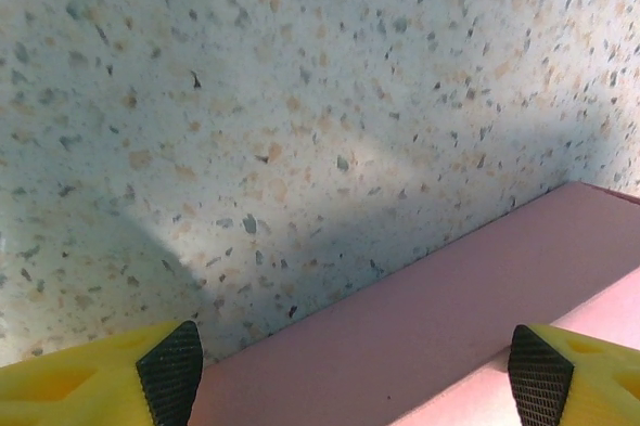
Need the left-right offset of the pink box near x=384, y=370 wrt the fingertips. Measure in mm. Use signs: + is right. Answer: 7
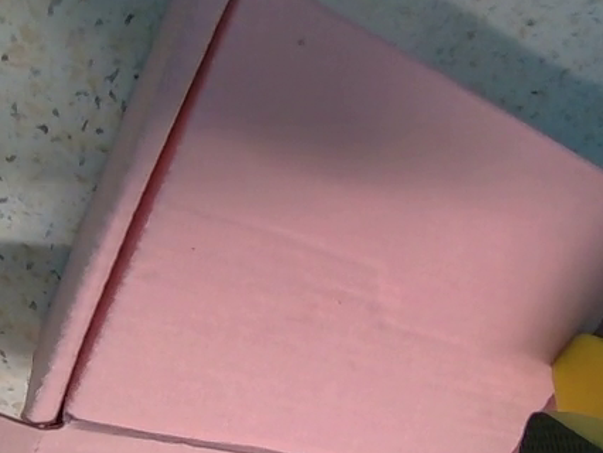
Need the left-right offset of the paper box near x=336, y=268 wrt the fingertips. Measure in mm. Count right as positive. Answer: 19
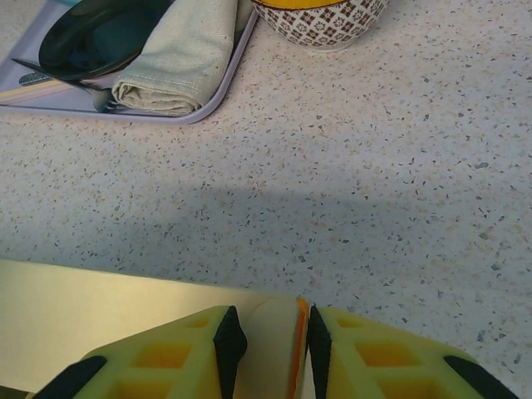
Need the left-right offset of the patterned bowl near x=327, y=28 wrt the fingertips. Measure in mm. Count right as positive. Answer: 38
